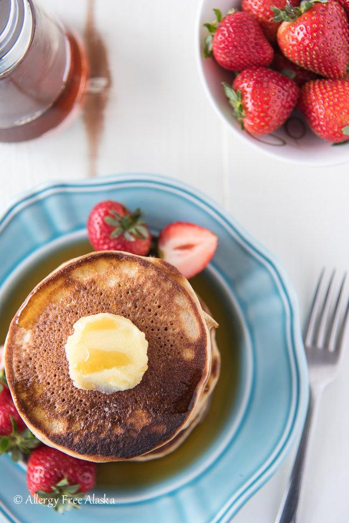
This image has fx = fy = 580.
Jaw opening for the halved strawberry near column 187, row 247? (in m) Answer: 0.028 metres
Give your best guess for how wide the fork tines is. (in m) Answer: 0.022 metres
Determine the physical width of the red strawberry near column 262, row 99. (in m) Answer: 0.035 metres
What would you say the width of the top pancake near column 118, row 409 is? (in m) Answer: 0.108 metres
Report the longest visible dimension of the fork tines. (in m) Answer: 0.048 metres
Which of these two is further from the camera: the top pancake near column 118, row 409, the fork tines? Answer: The fork tines
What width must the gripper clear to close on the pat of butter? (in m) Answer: 0.040 metres
